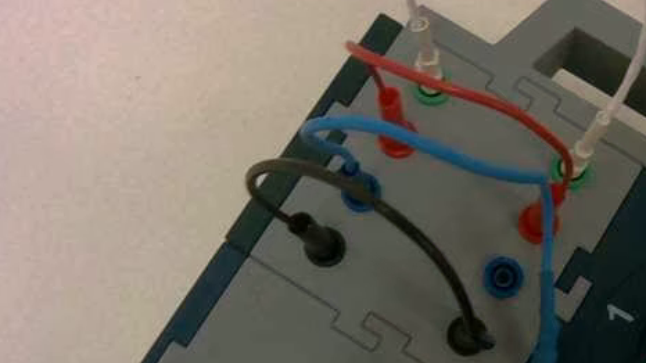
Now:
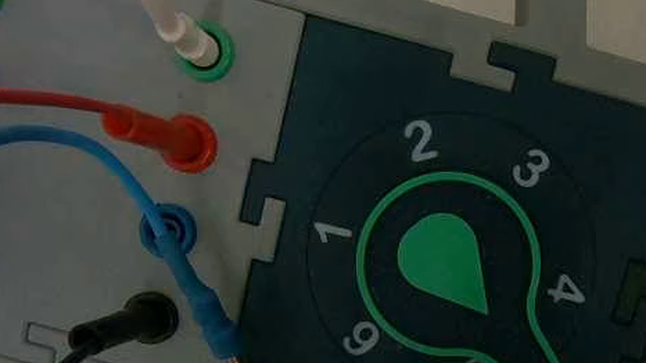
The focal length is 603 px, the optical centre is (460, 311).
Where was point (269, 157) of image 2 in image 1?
[589, 249]
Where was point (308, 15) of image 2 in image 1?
[644, 169]
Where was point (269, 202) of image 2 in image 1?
[580, 280]
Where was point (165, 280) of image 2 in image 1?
[485, 312]
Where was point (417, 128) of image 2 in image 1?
out of view
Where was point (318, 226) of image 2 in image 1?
[610, 307]
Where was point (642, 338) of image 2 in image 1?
out of view
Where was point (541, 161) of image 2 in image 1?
out of view
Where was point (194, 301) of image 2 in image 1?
[541, 328]
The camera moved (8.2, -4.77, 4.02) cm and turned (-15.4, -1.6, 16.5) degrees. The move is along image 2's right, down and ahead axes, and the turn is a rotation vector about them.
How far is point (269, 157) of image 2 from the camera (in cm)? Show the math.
Same point in image 1: (589, 249)
Lens distortion: small
With the camera's turn undone = (589, 249) rotated by (15.4, 1.6, -16.5) degrees = (568, 37)
Shift in x = 568 − 269 = 299 px
Pixels from centre = 568 − 460 = 108 px
Depth = (focal length × move right − pixels from centre × move ahead) / shift = (603 × 8.2 − 108 × 4.02) / 299 = (4944.6 − 434.16) / 299 = 4510.44 / 299 = 15.1 cm
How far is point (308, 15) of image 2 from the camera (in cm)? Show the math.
Same point in image 1: (644, 169)
Lens distortion: small
With the camera's turn undone = (644, 169) rotated by (15.4, 1.6, -16.5) degrees = (607, -77)
Shift in x = 607 − 308 = 299 px
Pixels from centre = 607 − 460 = 147 px
Depth = (focal length × move right − pixels from centre × move ahead) / shift = (603 × 8.2 − 147 × 4.02) / 299 = (4944.6 − 590.94) / 299 = 4353.66 / 299 = 14.6 cm
